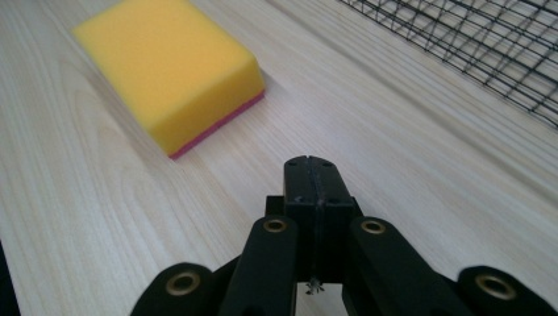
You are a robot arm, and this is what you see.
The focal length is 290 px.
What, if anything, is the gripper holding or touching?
The gripper does not appear to be holding or touching anything.

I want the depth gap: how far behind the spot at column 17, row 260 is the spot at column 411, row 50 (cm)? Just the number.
3.6

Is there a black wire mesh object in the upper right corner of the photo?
Yes, there is.

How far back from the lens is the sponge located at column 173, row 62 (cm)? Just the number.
15.5

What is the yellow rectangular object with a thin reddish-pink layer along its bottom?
It is a sponge.

